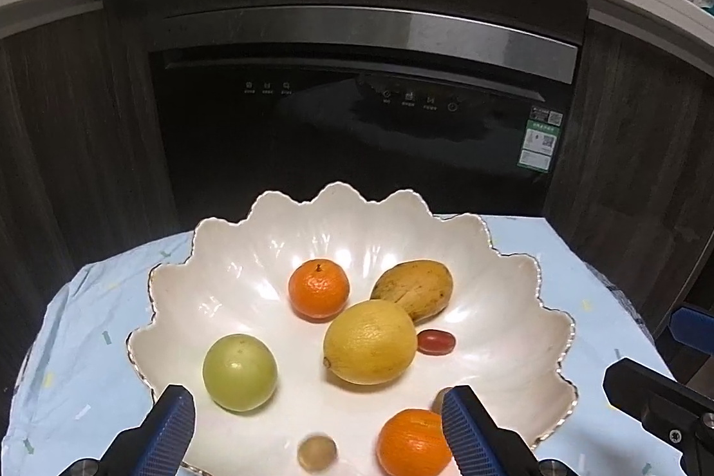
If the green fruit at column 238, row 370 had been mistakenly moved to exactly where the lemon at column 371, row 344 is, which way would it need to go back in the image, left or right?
left
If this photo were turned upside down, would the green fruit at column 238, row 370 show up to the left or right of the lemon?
right
